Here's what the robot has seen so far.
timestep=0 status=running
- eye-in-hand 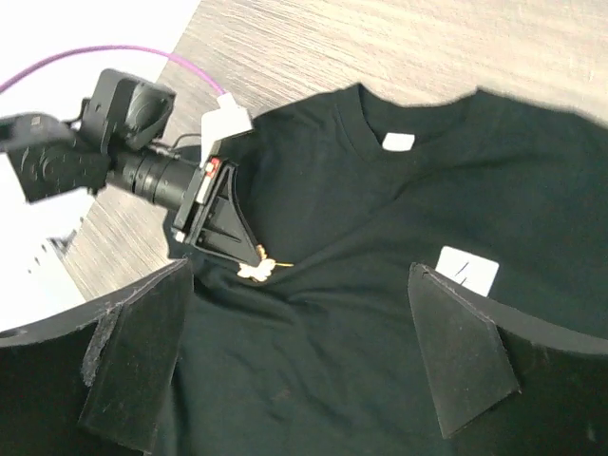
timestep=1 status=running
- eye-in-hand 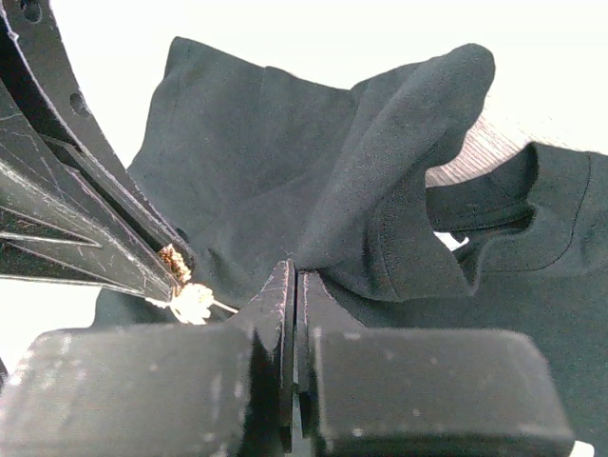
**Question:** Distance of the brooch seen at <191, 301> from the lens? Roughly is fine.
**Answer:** 6 inches

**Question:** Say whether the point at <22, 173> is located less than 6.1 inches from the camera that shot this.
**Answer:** yes

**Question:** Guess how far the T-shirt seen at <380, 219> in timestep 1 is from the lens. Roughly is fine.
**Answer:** 7 inches

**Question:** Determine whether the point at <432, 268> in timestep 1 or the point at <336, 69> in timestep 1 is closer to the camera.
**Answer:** the point at <432, 268> in timestep 1

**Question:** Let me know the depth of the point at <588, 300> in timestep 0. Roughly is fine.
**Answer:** 11 inches

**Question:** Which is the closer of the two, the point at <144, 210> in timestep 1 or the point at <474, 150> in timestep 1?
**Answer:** the point at <144, 210> in timestep 1

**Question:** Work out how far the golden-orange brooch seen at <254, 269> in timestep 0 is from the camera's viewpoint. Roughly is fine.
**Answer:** 17 inches

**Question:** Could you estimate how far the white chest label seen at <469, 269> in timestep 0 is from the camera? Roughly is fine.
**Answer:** 13 inches

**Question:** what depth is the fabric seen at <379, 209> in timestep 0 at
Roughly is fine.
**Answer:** 15 inches

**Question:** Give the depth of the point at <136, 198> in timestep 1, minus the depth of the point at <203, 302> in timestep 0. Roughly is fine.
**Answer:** -13 inches

